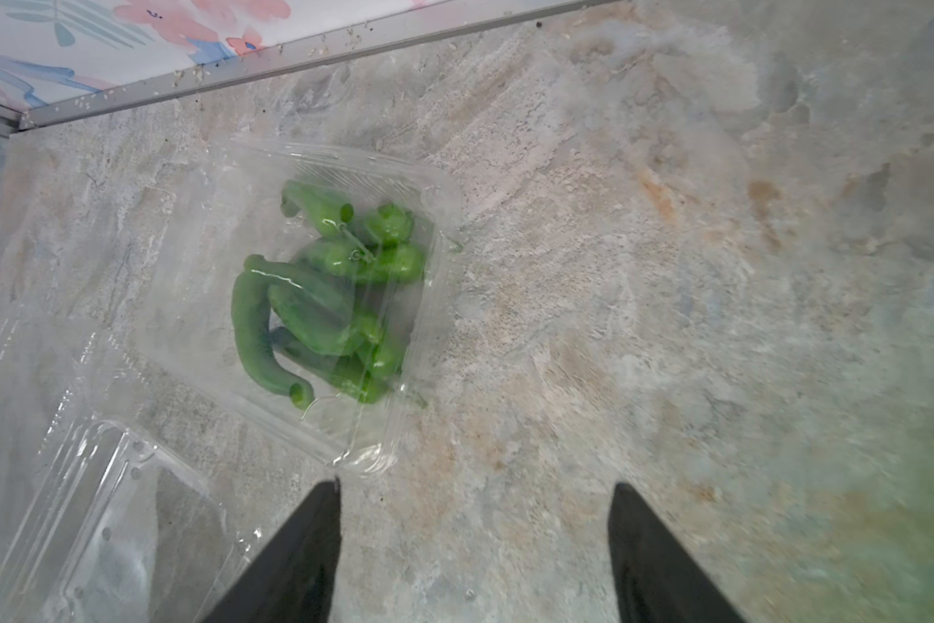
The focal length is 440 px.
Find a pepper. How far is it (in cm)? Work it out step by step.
Position in the image: (248, 307)
Edge pixels: (236, 278), (284, 395)
Size in pixels = sqrt((284 - 236)**2 + (395 - 278)**2) = 126 px
Real size ~ 7.3 cm
Distance from the camera = focal length * real size / size in pixels = 440 * 7.3 / 126 = 25.5 cm
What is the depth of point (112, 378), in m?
0.364
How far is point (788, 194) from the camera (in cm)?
19.5
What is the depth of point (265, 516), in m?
0.280
